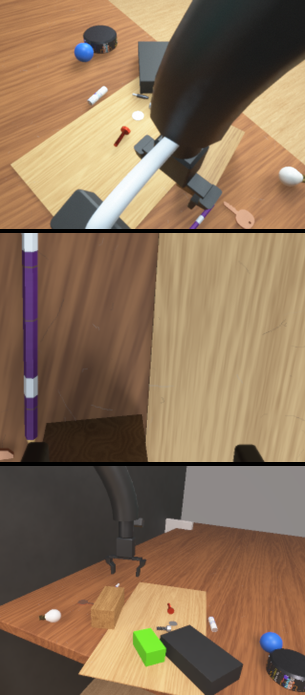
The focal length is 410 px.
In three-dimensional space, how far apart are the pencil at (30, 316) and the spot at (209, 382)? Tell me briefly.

Best guess: 102mm.

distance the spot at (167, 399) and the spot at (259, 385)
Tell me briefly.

About 51mm.

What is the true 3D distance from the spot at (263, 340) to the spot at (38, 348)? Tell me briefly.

Best guess: 118mm.

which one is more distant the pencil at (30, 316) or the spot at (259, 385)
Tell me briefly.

The spot at (259, 385) is further away.

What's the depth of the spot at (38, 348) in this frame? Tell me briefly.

I'd say 215mm.

